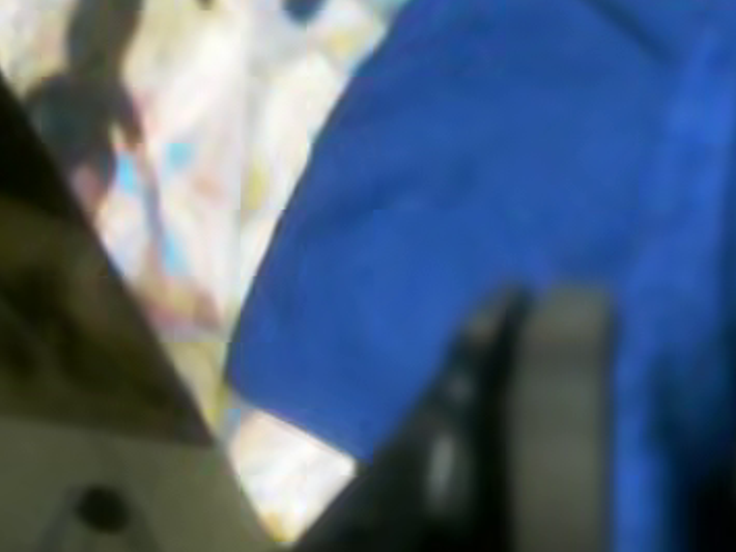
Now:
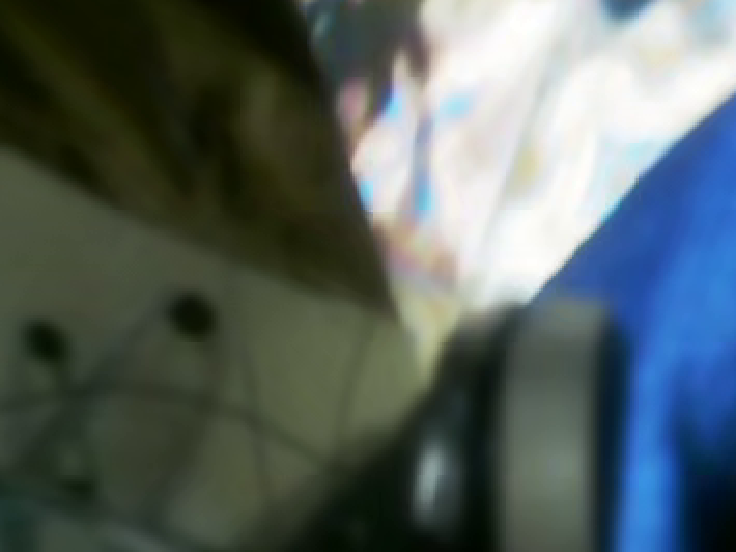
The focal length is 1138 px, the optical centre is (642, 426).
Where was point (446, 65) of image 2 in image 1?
[160, 118]
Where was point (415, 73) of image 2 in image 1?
[133, 136]
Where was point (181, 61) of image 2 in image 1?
out of view
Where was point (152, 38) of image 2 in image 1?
out of view
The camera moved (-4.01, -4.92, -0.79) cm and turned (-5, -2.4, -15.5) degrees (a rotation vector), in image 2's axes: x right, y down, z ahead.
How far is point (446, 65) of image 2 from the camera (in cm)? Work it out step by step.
Match in image 1: (160, 118)
Lens distortion: small
Corrected for the turn = (160, 118) rotated by (5, 2.4, 15.5) degrees = (314, -100)
Shift in y = -100 - 65 = -165 px
Pixels from centre = -100 - 426 = -526 px
Depth = (focal length * move down - pixels from centre * move ahead) / shift = (1138 * (-4.92) - (-526) * (-0.79)) / (-165) = (-5598.96 - 415.54) / (-165) = -6014.5 / (-165) = 36.5 cm
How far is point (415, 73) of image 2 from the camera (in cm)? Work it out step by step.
Match in image 1: (133, 136)
Lens distortion: small
Corrected for the turn = (133, 136) rotated by (5, 2.4, 15.5) degrees = (284, -88)
Shift in y = -88 - 73 = -161 px
Pixels from centre = -88 - 426 = -514 px
Depth = (focal length * move down - pixels from centre * move ahead) / shift = (1138 * (-4.92) - (-514) * (-0.79)) / (-161) = (-5598.96 - 406.06) / (-161) = -6005.02 / (-161) = 37.3 cm
